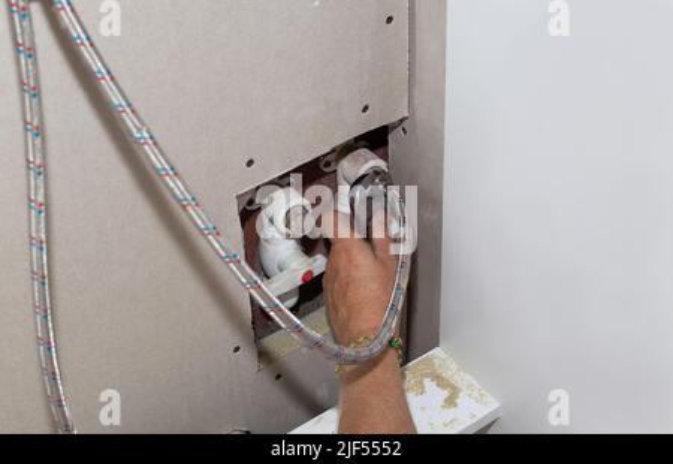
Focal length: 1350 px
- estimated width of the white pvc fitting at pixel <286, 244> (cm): 6.4
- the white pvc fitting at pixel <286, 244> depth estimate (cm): 132.5
